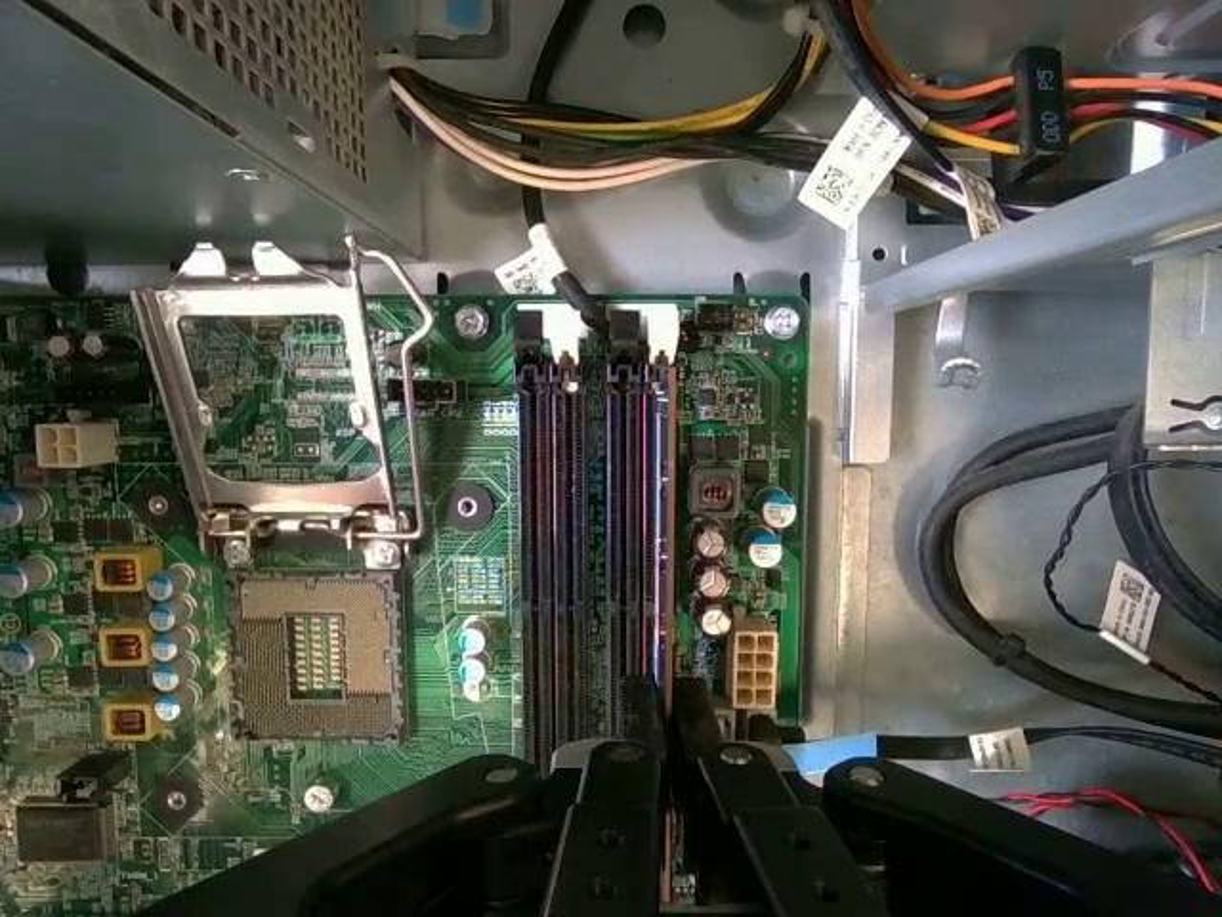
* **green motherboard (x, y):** (480, 612)
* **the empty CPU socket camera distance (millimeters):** 184
